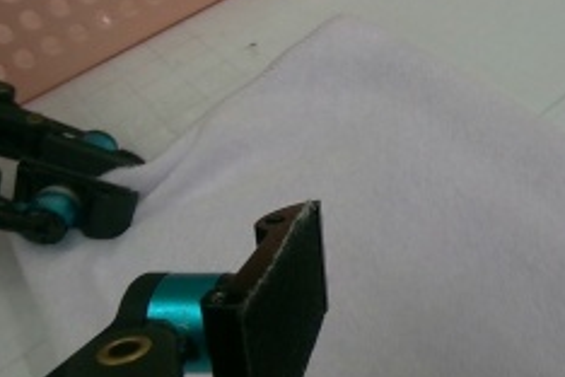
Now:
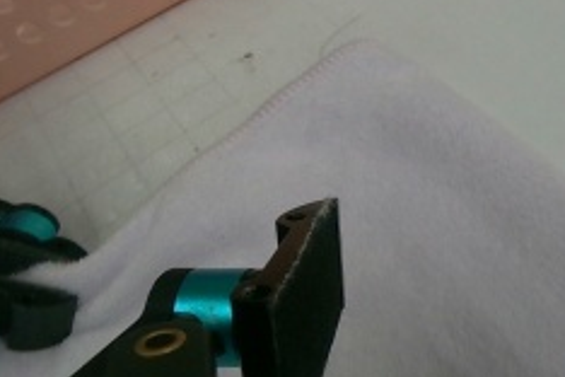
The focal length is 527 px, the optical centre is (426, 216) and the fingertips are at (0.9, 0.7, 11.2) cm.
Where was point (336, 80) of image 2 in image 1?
[328, 43]
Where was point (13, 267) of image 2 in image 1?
[92, 171]
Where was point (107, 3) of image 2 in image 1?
[139, 11]
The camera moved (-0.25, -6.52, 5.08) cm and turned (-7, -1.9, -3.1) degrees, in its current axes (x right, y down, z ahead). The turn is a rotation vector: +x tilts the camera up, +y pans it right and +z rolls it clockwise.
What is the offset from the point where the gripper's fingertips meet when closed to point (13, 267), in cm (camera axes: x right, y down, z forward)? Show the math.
In image 1: (92, 171)
Lens distortion: small
Without the rotation = (92, 171) rotated by (7, 1.9, 3.1) degrees = (114, 89)
Shift in y = 89 - 267 = -178 px
Pixels from centre = 89 - 216 = -127 px
Depth = (focal length * move down - pixels from centre * move ahead) / shift = (527 * (-6.52) - (-127) * 5.08) / (-178) = (-3436.04 - (-645.16)) / (-178) = -2790.88 / (-178) = 15.7 cm
Right of the camera: about -12.5 cm
Down from the camera: about 1.5 cm
From the fingertips = (right, down, depth) - fingertips = (-12.5, 1.5, 15.7) - (0.9, 0.7, 11.2) = (-13.4, 0.8, 4.5) cm
Would closing now pinch that exact spot? no
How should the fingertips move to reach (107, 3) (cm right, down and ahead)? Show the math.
In image 1: (139, 11)
Lens distortion: small
Without the rotation = (139, 11) rotated by (7, 1.9, 3.1) degrees = (159, -79)
Shift in y = -79 - 3 = -82 px
Pixels from centre = -79 - 216 = -295 px
Depth = (focal length * move down - pixels from centre * move ahead) / shift = (527 * (-6.52) - (-295) * 5.08) / (-82) = (-3436.04 - (-1498.6)) / (-82) = -1937.44 / (-82) = 23.6 cm
Right of the camera: about -14.4 cm
Down from the camera: about -9.7 cm
From the fingertips = (right, down, depth) - fingertips = (-14.4, -9.7, 23.6) - (0.9, 0.7, 11.2) = (-15.3, -10.4, 12.4) cm
Would closing now pinch that exact spot? no
